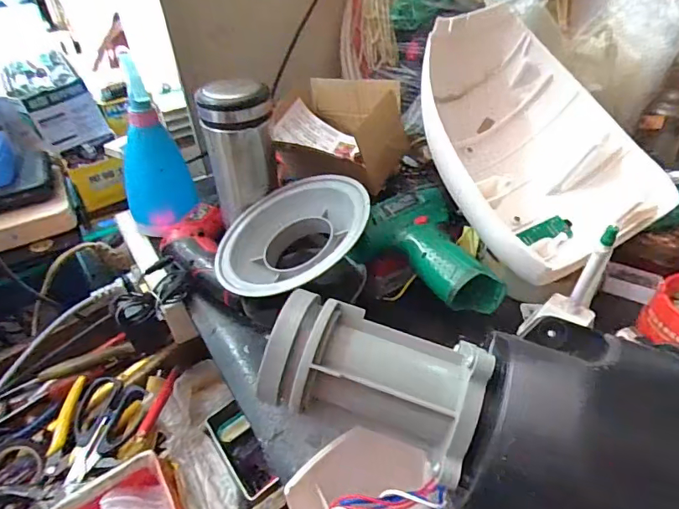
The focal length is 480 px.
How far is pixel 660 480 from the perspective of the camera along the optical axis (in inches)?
8.01

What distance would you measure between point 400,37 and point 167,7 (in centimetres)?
29.8

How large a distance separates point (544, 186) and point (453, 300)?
0.635 feet

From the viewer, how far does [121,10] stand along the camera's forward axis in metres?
2.447

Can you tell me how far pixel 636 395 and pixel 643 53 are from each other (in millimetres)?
468

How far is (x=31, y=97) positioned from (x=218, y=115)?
290 mm

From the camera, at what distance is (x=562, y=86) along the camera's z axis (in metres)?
0.494

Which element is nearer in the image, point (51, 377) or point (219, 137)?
point (219, 137)

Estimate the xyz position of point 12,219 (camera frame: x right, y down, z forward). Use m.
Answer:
(-0.408, -0.043, 0.600)

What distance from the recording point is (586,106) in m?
0.484

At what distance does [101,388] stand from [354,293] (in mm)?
355

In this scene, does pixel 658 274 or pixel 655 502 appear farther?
pixel 658 274

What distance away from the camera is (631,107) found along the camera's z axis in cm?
55.6

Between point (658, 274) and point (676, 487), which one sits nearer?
point (676, 487)

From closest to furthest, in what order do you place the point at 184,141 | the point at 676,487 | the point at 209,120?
the point at 676,487, the point at 209,120, the point at 184,141

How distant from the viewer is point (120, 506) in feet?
1.518

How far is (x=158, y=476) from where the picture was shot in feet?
1.573

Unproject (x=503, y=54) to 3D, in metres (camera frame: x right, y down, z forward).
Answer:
(0.172, -0.210, 0.506)

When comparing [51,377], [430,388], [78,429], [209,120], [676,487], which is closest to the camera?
[676,487]

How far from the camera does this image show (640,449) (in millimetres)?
207

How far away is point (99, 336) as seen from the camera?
60.6 centimetres

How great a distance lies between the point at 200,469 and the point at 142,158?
0.344m

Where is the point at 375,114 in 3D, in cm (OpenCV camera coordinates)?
(3.8, -14.7, 50.4)
